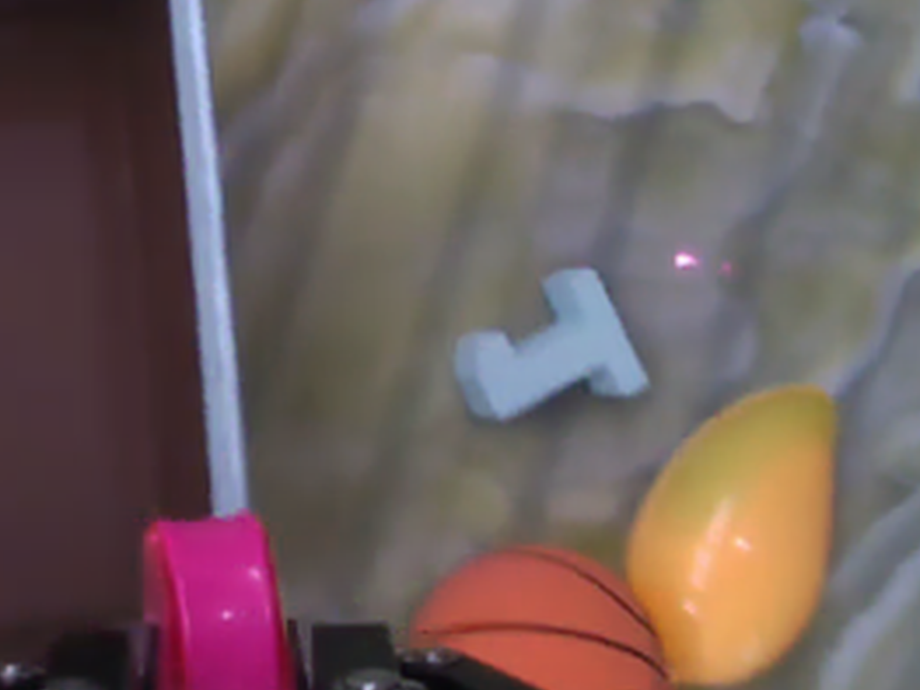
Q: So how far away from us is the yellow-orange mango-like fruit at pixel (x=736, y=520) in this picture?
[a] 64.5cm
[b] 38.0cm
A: b
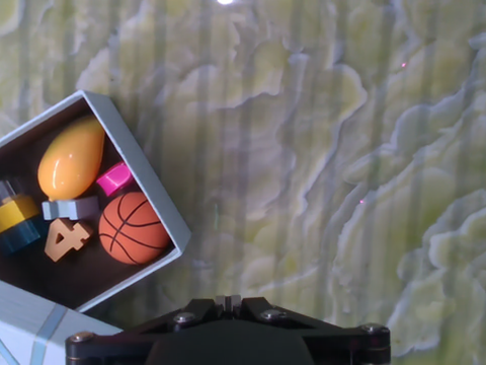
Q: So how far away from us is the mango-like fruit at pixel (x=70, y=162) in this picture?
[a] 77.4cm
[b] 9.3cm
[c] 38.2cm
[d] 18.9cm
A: c
